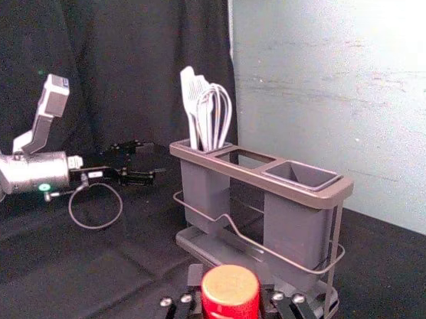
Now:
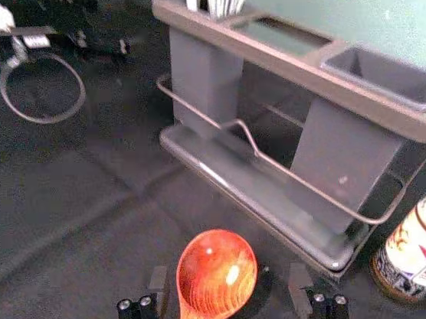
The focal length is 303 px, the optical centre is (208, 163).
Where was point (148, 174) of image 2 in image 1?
[166, 264]
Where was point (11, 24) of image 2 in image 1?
[81, 164]
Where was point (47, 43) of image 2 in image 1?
[101, 175]
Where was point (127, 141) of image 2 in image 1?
[152, 242]
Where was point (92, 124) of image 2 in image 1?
[126, 230]
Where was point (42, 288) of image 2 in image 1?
out of view
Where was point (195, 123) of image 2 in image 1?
[200, 222]
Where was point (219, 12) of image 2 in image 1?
[210, 149]
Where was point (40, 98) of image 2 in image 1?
[92, 212]
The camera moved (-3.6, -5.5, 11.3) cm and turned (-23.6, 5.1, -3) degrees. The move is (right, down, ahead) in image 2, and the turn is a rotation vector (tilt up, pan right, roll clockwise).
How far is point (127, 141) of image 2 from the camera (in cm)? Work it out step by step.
Match in image 1: (152, 242)
Lens distortion: small
With the camera's turn undone = (152, 242) rotated by (23.6, -5.1, 3) degrees = (124, 112)
Shift in y = 112 - 141 = -29 px
Pixels from centre = 112 - 163 = -51 px
Depth = (focal length * move down - pixels from centre * move ahead) / shift = (303 * (-5.5) - (-51) * 11.3) / (-29) = (-1666.5 - (-576.3)) / (-29) = -1090.2 / (-29) = 37.6 cm
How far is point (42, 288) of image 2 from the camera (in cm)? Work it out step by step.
Match in image 1: out of view, so can't triangulate
Estimated depth: about 24.6 cm
